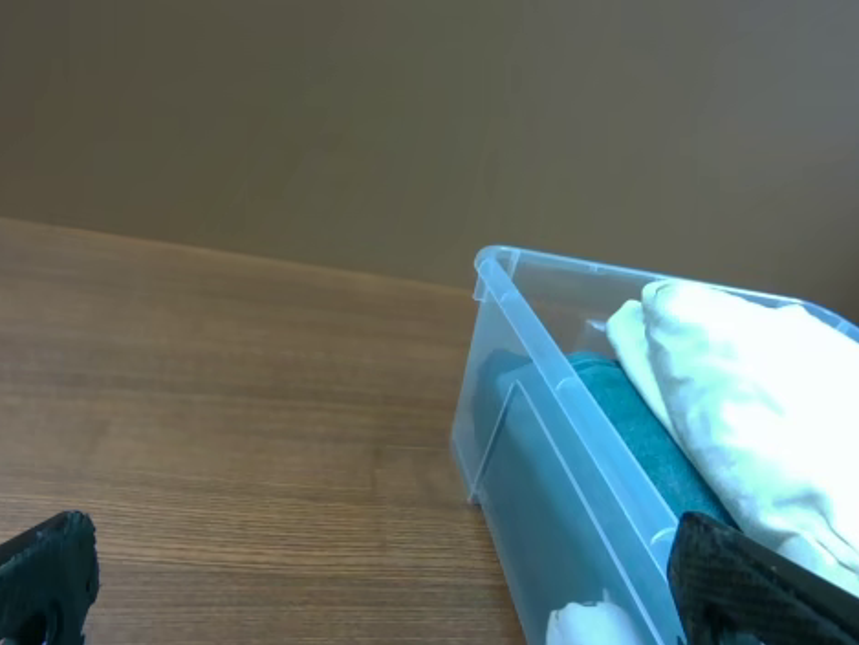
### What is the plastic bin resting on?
It is resting on a brown surface with a wood grain.

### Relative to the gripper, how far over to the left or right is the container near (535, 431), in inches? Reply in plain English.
2.8in to the right, approximately.

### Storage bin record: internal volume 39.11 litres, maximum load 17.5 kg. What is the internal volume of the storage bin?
The storage bin's internal volume is 39.11 litres.

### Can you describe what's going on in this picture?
A translucent plastic bin holding pale and teal fabric sits on the right side of a brown wood-grain surface. The rest of the surface is bare, with a plain brownish-grey backdrop behind it. Dark gripper fingers poke in at the lower left and lower right corners.

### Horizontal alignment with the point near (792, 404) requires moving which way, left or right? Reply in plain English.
I'd say right.

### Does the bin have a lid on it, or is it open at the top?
The bin is open at the top, with no lid on it.

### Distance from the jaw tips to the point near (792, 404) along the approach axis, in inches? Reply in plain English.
5.6in ahead.

